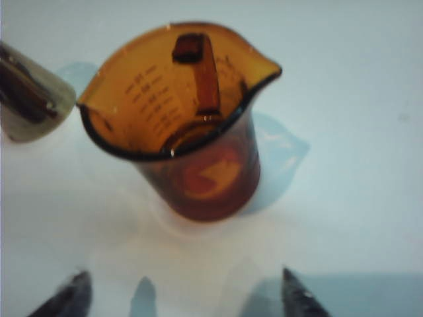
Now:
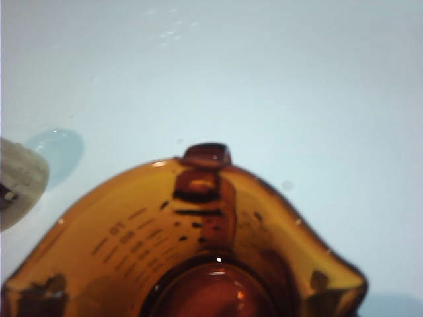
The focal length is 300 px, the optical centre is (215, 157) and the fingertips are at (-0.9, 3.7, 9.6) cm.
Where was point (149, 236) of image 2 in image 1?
[160, 92]
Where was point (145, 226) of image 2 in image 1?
[157, 81]
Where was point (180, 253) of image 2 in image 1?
[182, 116]
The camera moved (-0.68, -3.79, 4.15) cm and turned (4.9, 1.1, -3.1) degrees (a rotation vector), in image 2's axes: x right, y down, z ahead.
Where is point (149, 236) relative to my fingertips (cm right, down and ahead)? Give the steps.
Same point in image 1: (160, 92)
Lens distortion: small
Without the rotation = (160, 92) rotated by (-4.9, -1.1, 3.1) degrees = (158, 115)
Disparity in y = 115 − 236 = -121 px
Pixels from centre = 115 − 157 = -42 px
Depth = (focal length × move down − pixels from centre × move ahead) ÷ disparity = (300 × (-3.79) − (-42) × 4.15) ÷ (-121) = (-1137 − (-174.3)) ÷ (-121) = -962.7 ÷ (-121) = 8.0 cm
Right of the camera = (x − centre x) × depth ÷ focal length = (149 − 215) × 8.0 ÷ 300 = -1.8 cm
Down from the camera = (y − centre y) × depth ÷ focal length = (236 − 157) × 8.0 ÷ 300 = 2.1 cm
Offset = (right, down, depth) − fingertips = (-1.8, 2.1, 8.0) − (-0.9, 3.7, 9.6) = (-0.9, -1.6, -1.6) cm
Between the fingers? no
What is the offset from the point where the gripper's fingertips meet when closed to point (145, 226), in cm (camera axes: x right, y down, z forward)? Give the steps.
Same point in image 1: (157, 81)
Lens distortion: small
Without the rotation = (157, 81) rotated by (-4.9, -1.1, 3.1) degrees = (156, 104)
Disparity in y = 104 − 226 = -122 px
Pixels from centre = 104 − 157 = -53 px
Depth = (focal length × move down − pixels from centre × move ahead) ÷ disparity = (300 × (-3.79) − (-53) × 4.15) ÷ (-122) = (-1137 − (-219.95)) ÷ (-122) = -917.05 ÷ (-122) = 7.5 cm
Right of the camera = (x − centre x) × depth ÷ focal length = (145 − 215) × 7.5 ÷ 300 = -1.8 cm
Down from the camera = (y − centre y) × depth ÷ focal length = (226 − 157) × 7.5 ÷ 300 = 1.7 cm
Offset = (right, down, depth) − fingertips = (-1.8, 1.7, 7.5) − (-0.9, 3.7, 9.6) = (-0.9, -2.0, -2.1) cm
Between the fingers? no
